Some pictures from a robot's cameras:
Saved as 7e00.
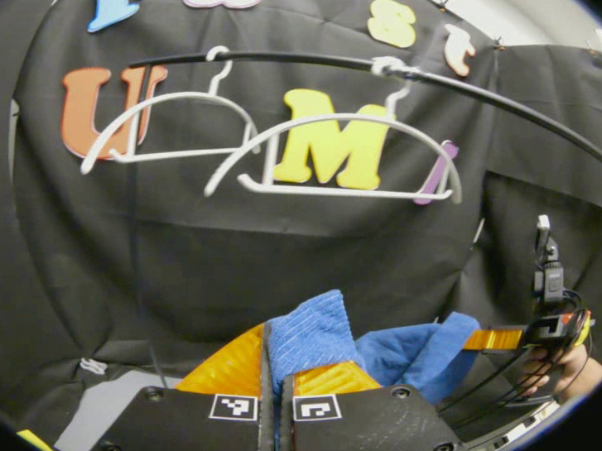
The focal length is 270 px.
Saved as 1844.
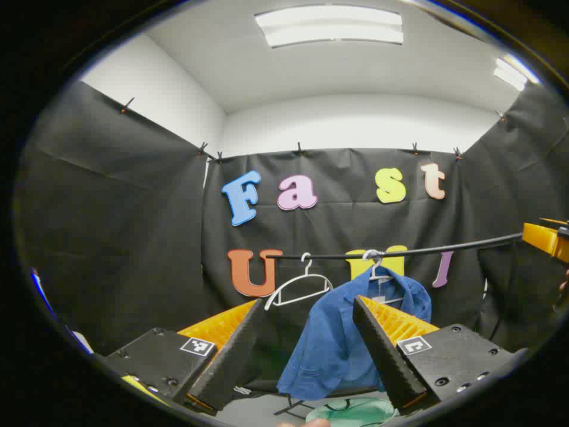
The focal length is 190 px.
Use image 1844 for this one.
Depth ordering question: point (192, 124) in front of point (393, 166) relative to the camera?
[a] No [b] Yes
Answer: a
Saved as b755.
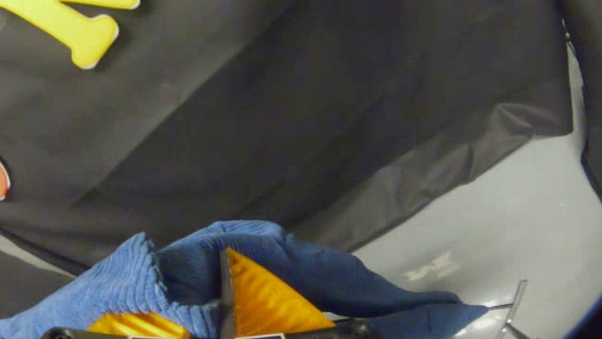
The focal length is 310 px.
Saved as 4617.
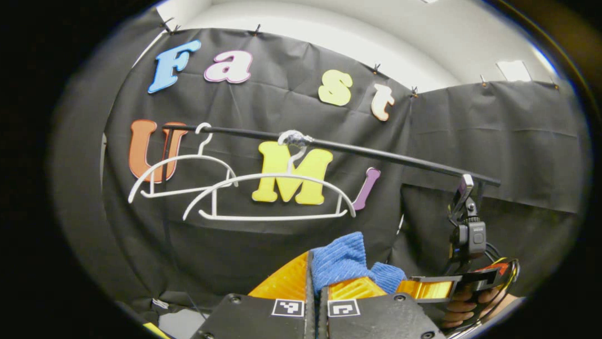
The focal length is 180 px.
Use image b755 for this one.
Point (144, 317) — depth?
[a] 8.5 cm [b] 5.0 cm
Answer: a
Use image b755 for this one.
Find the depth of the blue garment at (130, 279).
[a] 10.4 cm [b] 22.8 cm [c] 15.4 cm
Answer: a
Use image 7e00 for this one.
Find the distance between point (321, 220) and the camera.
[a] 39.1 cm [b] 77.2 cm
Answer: b
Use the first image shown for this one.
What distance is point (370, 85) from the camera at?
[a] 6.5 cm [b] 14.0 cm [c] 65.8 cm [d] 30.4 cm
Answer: c
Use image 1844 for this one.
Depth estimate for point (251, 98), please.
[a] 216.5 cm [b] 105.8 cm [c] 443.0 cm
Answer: a
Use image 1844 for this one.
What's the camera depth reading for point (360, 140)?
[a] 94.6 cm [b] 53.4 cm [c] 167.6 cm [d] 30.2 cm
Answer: c
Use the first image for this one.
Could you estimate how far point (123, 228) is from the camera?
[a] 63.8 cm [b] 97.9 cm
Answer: a
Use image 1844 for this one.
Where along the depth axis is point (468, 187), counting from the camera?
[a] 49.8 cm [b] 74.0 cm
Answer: b
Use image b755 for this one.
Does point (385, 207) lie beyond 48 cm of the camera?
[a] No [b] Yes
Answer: b
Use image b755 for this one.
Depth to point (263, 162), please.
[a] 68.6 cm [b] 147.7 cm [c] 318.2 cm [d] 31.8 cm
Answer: a
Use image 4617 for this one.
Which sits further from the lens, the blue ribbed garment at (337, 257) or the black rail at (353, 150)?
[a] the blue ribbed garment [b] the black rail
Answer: b
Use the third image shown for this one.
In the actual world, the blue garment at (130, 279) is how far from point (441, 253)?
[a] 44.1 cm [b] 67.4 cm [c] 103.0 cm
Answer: c
